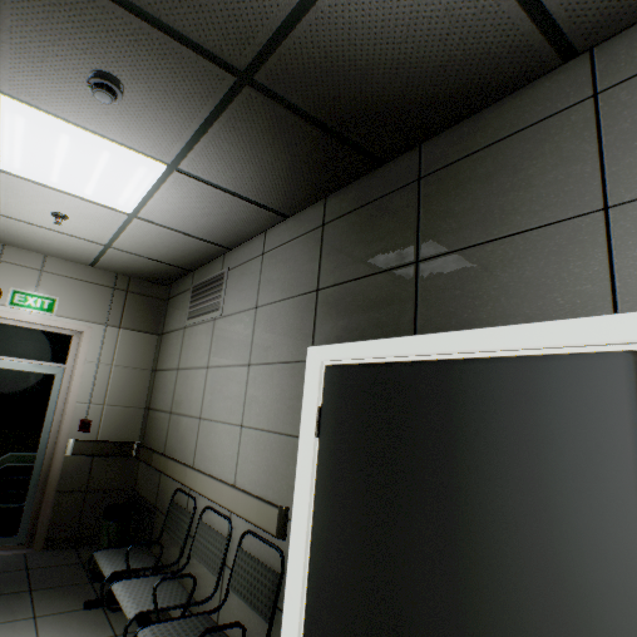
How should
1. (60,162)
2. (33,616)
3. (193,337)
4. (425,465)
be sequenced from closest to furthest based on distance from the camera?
(425,465) → (60,162) → (33,616) → (193,337)

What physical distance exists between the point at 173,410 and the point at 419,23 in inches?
159

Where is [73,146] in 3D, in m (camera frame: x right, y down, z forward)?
(-1.59, -1.12, 2.47)

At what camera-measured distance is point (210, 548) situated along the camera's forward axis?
2.99 m

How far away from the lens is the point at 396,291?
2208 millimetres

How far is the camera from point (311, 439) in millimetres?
2417

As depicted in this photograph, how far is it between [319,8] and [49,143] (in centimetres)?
197

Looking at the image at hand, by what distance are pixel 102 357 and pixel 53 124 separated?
329 cm

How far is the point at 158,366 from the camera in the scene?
505 centimetres

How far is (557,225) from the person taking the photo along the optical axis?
1.64m

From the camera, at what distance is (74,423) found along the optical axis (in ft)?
15.1

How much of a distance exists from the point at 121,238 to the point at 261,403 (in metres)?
2.33

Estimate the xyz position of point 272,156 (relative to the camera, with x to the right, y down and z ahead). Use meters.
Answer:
(-0.29, -1.01, 2.46)

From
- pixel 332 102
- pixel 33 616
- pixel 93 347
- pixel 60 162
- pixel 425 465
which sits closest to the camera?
pixel 425 465

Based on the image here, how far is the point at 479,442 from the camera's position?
1654mm

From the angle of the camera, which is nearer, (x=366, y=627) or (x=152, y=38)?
(x=152, y=38)

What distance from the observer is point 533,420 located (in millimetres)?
1522

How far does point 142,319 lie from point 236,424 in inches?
110

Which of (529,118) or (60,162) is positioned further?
(60,162)

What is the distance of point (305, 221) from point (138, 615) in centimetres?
284

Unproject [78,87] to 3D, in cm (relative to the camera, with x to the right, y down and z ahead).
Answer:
(-125, -120, 198)

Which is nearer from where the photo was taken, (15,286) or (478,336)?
(478,336)

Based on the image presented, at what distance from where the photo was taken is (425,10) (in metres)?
1.54
